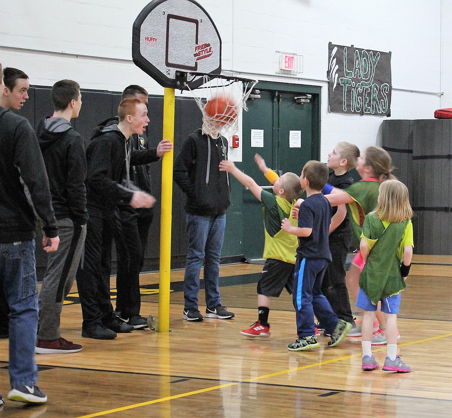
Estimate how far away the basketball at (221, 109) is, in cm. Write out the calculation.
Endpoints: (204, 109), (237, 109)
Physical size ≈ 26.7 cm
Size in the image = 237 - 204 = 33 px
Focal length ≈ 1220 px
Distance from the camera = focal length × physical size / size in the image = 1220 × 26.7 / 33 = 987.1 cm
